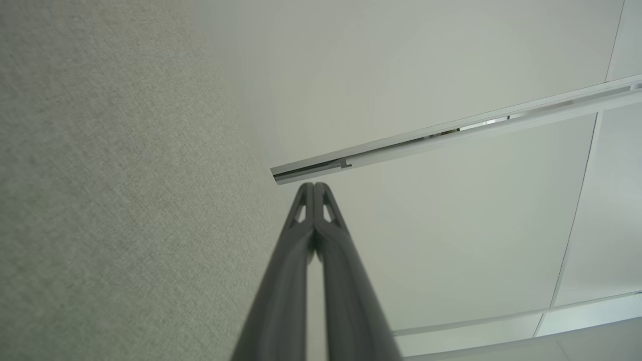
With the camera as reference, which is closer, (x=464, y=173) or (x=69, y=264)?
(x=69, y=264)

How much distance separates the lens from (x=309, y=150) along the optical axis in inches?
32.13

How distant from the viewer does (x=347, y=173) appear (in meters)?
0.862

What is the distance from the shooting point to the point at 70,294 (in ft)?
0.400

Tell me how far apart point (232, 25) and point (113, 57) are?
0.574 metres

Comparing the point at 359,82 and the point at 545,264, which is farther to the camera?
the point at 545,264

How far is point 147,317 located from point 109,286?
0.115 feet

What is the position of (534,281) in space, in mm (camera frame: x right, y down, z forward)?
(914, 387, 993)

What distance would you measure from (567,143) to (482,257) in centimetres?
49.2

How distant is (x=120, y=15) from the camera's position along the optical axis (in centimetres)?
18.7

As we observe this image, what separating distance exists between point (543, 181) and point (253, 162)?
926mm

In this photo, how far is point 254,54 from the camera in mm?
666

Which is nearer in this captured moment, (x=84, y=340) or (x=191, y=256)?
(x=84, y=340)

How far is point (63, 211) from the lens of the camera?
126 millimetres

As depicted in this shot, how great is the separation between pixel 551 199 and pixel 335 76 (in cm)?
83.6

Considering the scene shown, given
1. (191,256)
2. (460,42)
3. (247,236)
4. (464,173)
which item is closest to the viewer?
(191,256)

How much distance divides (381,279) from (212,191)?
3.476 feet

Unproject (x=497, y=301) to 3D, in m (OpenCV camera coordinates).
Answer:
(0.801, 0.504, 1.066)

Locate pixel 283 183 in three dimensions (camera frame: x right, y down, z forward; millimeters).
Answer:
(-136, -26, 897)

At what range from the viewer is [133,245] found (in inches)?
6.28

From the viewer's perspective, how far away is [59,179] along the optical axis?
127mm

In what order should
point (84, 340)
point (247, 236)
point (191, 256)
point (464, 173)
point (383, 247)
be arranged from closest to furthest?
point (84, 340) → point (191, 256) → point (247, 236) → point (464, 173) → point (383, 247)

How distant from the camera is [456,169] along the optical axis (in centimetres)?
83.0
